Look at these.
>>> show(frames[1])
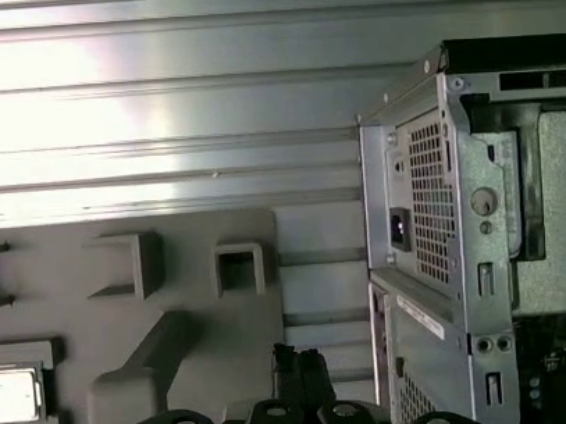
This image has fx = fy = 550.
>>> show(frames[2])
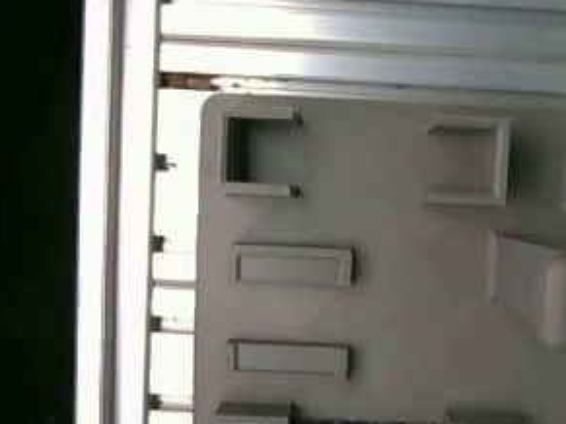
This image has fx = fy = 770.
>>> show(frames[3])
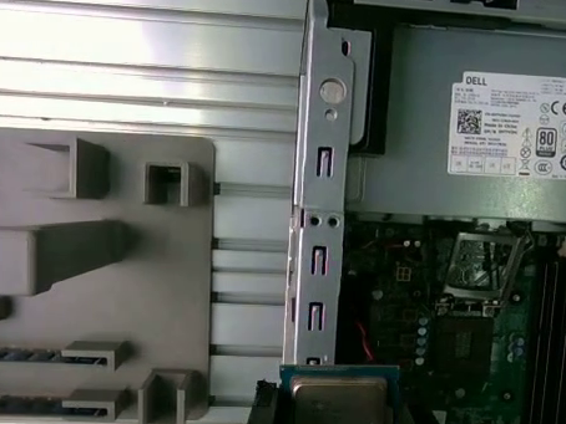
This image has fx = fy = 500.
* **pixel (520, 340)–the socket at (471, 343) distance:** 1.4 in.
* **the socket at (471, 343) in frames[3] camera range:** 13.6 in.
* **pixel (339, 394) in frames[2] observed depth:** 14.7 in.
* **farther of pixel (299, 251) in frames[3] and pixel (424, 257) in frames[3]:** Pixel (424, 257) in frames[3].
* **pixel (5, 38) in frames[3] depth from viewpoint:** 14.4 in.
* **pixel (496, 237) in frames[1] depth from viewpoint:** 7.5 in.
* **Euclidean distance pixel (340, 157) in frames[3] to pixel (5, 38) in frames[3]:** 11.6 in.
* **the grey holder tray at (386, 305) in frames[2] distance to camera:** 14.6 in.
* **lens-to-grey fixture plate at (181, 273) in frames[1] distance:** 13.9 in.
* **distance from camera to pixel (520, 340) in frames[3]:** 13.3 in.
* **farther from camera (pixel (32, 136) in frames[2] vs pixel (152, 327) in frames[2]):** Pixel (32, 136) in frames[2].
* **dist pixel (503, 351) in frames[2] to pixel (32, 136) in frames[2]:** 40.6 in.
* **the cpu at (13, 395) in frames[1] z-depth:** 13.3 in.
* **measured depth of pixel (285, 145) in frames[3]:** 14.2 in.
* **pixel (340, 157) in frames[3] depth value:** 7.4 in.
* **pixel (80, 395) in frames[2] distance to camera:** 15.4 in.
